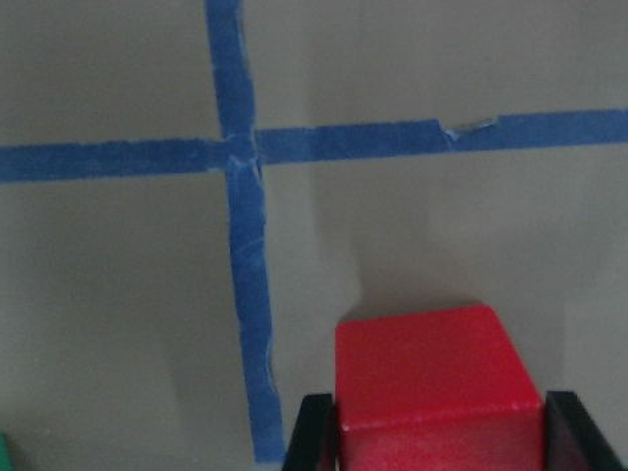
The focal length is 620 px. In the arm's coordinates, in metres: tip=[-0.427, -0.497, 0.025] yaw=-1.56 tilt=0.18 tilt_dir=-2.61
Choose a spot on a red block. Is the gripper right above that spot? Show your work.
Red block: at (441, 402)
Going straight down, the gripper lands at: (437, 425)
Error right in the image ≈ -0.002 m
Error up in the image ≈ 0.015 m
Image right, in the arm's axes = (cos(yaw), sin(yaw)) = (cos(-1.56), sin(-1.56)) = (0.011, -1.000)
Image up, in the arm's axes = (-sin(yaw), cos(yaw)) = (1.000, 0.011)
Move = error right * image right + error up * image up = -0.002 * (0.011, -1.000) + 0.015 * (1.000, 0.011) = (0.015, 0.002) m
Goal = tip + move = (-0.427, -0.497) + (0.015, 0.002) = (-0.412, -0.495) m
Distance to move = sqrt(0.015^2 + 0.002^2) = 0.015 m
Lined up (within 0.02 m)? 0.015 < 0.02, so yes
